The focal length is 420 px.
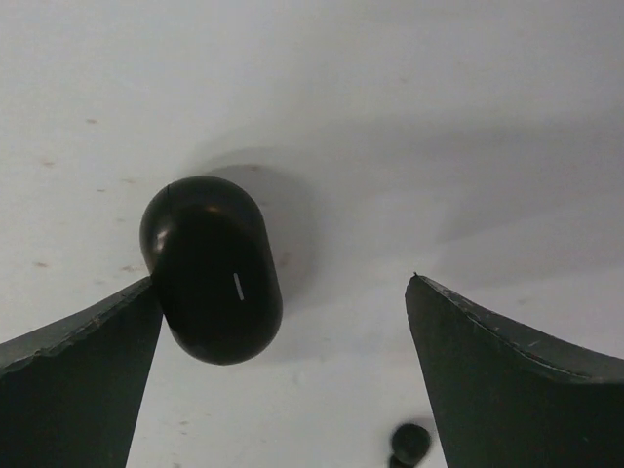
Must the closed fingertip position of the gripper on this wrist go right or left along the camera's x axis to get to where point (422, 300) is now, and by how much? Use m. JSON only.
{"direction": "right", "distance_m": 0.045}

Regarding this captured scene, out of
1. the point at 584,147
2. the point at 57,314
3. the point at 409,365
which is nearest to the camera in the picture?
the point at 57,314

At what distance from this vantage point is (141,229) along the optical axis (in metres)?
0.125

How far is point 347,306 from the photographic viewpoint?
169 mm

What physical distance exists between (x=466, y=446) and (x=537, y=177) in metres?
0.109

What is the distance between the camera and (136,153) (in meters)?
0.131

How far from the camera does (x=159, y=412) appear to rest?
0.169 meters

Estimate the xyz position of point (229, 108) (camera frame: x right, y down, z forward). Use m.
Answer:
(-0.027, -0.040, 0.133)

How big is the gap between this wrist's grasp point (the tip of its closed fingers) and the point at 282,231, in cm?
1.9

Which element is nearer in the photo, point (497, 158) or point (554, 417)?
point (554, 417)

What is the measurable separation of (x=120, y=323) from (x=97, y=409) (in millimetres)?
21

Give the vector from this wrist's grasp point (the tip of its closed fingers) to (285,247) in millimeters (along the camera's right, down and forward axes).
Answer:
(0, -13, 5)

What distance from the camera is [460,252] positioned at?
0.171m

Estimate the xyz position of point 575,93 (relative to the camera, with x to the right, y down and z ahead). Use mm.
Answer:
(95, -51, 157)

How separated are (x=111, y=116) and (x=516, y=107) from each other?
13.8 centimetres

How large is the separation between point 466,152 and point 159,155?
10.8cm

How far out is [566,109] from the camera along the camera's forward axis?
0.520ft

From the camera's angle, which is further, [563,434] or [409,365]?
[409,365]

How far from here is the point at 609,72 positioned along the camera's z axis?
157 millimetres

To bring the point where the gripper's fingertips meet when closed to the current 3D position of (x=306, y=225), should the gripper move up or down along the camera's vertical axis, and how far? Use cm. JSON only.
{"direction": "up", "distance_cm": 2.1}

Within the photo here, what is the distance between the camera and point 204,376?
0.549ft

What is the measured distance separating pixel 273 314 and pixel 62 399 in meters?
0.072

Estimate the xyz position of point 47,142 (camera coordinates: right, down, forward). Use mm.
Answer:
(-82, -28, 124)

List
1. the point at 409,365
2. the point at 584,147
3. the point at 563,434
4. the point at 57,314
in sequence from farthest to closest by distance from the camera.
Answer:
the point at 409,365 → the point at 584,147 → the point at 57,314 → the point at 563,434

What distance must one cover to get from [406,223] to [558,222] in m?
0.066

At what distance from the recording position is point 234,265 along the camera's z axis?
0.128 meters

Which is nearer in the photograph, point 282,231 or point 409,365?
point 282,231
